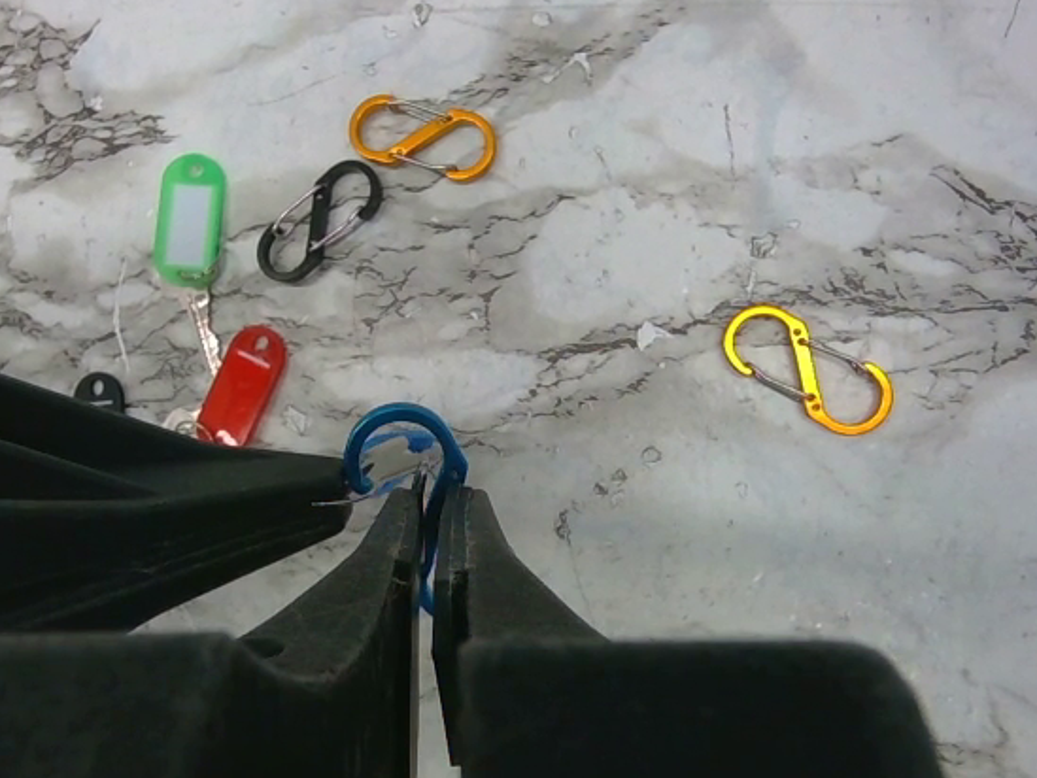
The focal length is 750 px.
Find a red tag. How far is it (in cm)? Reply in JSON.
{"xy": [244, 386], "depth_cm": 26.1}
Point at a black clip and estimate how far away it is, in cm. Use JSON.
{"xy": [320, 219], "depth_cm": 25.5}
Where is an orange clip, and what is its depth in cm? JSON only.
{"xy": [422, 138], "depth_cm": 24.7}
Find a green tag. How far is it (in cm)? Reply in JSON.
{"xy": [189, 219], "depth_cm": 26.4}
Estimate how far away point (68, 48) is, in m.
0.285
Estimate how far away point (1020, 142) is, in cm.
20.7
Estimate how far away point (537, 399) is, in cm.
24.1
